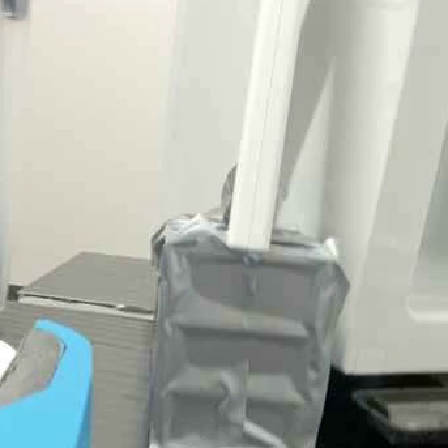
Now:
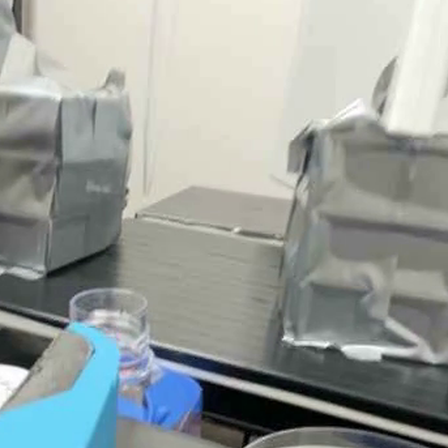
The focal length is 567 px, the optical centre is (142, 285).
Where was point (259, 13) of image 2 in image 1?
[141, 83]
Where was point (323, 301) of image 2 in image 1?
[184, 407]
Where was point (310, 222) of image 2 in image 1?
[165, 332]
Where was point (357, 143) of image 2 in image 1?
[201, 256]
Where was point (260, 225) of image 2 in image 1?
[145, 299]
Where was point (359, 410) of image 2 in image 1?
out of view
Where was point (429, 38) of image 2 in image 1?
[256, 160]
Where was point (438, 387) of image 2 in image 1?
out of view
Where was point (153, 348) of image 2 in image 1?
out of view
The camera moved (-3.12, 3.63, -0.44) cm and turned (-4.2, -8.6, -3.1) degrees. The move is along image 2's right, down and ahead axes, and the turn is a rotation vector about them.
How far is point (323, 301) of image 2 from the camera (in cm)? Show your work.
In image 1: (184, 407)
Lens distortion: small
Corrected for the turn = (184, 407) rotated by (4.2, 8.6, 3.1) degrees = (264, 371)
Disparity in y = 371 − 301 = 70 px
Pixels from centre = 371 − 285 = 86 px
Depth = (focal length × move down − pixels from centre × move ahead) ÷ disparity = (567 × 3.63 − 86 × (-0.44)) ÷ 70 = (2058.21 − (-37.84)) ÷ 70 = 2096.05 ÷ 70 = 29.9 cm
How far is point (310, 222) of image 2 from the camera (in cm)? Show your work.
In image 1: (165, 332)
Lens distortion: small
Corrected for the turn = (165, 332) rotated by (4.2, 8.6, 3.1) degrees = (250, 294)
Disparity in y = 294 − 222 = 72 px
Pixels from centre = 294 − 285 = 9 px
Depth = (focal length × move down − pixels from centre × move ahead) ÷ disparity = (567 × 3.63 − 9 × (-0.44)) ÷ 72 = (2058.21 − (-3.96)) ÷ 72 = 2062.17 ÷ 72 = 28.6 cm
